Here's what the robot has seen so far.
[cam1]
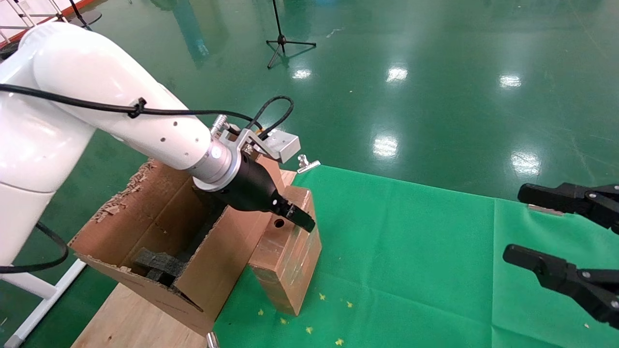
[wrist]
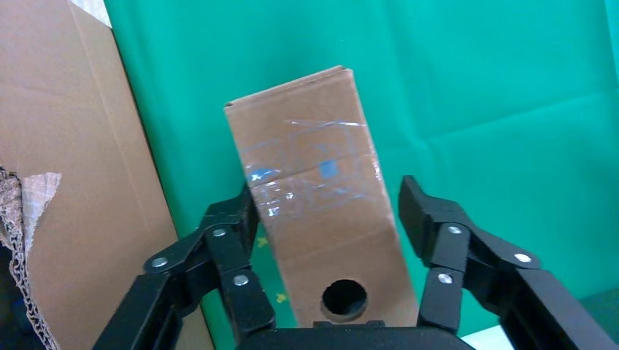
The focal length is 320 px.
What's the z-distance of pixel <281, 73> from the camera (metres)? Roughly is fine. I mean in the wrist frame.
0.38

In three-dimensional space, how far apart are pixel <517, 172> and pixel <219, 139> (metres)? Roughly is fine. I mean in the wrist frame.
0.39

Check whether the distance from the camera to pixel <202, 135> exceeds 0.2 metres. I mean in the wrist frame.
Yes.

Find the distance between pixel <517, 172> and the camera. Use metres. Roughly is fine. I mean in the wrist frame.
0.41

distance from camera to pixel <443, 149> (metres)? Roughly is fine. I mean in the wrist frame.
0.40

